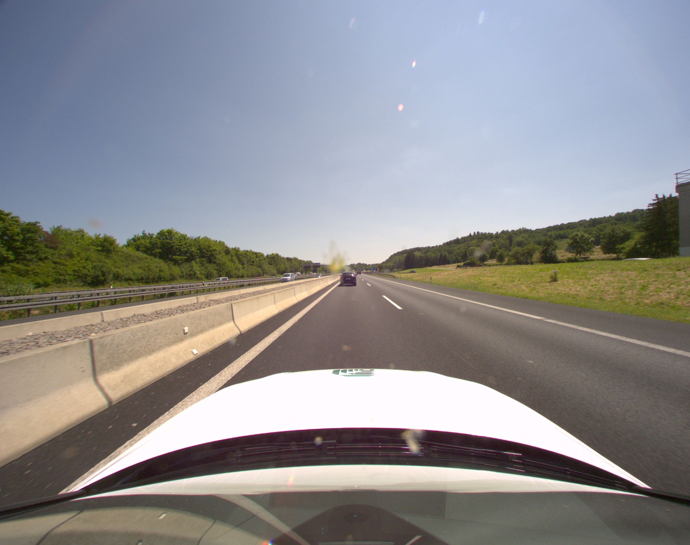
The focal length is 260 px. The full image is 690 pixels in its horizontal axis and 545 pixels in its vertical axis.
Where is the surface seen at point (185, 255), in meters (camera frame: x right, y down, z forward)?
(-43.18, -4.12, 67.86)

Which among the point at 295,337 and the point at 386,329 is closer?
the point at 295,337

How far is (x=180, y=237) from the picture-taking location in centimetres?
6726

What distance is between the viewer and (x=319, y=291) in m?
21.1

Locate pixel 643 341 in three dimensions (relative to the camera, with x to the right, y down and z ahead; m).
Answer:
(6.00, 1.41, 5.27)

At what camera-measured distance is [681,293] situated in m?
10.7

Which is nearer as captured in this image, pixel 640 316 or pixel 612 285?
pixel 640 316

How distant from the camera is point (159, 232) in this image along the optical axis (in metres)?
63.8

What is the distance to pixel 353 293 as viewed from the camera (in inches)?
714

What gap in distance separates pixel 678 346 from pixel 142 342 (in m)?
9.38

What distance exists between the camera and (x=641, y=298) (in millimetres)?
11419

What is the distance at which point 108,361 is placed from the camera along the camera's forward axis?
3.22m

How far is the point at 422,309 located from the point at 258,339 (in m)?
6.65

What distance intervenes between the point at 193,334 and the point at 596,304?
14474 mm

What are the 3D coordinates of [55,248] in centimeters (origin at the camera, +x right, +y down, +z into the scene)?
(-4805, -361, 4214)

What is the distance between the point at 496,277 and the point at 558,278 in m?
7.82

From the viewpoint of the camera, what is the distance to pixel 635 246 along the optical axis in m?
55.3

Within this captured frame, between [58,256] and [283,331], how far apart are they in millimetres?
57118

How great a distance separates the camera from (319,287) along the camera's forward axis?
22.4 m

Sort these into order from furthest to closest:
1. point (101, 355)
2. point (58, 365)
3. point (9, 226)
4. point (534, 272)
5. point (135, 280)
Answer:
point (135, 280) → point (9, 226) → point (534, 272) → point (101, 355) → point (58, 365)

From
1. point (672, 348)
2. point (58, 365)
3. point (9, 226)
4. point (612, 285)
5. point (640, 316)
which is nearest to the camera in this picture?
point (58, 365)

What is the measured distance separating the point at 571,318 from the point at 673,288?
8.61m

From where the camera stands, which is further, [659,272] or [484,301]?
[659,272]
